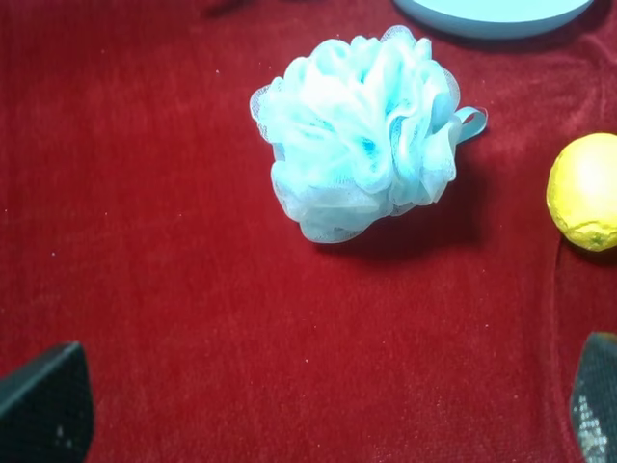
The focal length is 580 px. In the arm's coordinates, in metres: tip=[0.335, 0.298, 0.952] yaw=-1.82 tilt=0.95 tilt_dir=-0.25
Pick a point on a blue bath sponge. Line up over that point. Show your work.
Blue bath sponge: at (362, 130)
Spot straight below the gripper: below the picture
Offset right in the picture ≈ 0.026 m
Offset up in the picture ≈ 0.186 m
Picture right, in the arm's axes = (cos(yaw), sin(yaw)) = (cos(-1.82), sin(-1.82)) = (-0.247, -0.969)
Picture up, in the arm's axes = (-sin(yaw), cos(yaw)) = (0.969, -0.247)
Move = offset right × picture right + offset up × picture up = 0.026 × (-0.247, -0.969) + 0.186 × (0.969, -0.247) = (0.174, -0.071) m
Goal = tip + move = (0.335, 0.298) + (0.174, -0.071) = (0.509, 0.227) m
Distance to move = √(0.174² + (-0.071)²) = 0.188 m
Already lined up (within 0.02 m)? 0.188 ≥ 0.02, so no
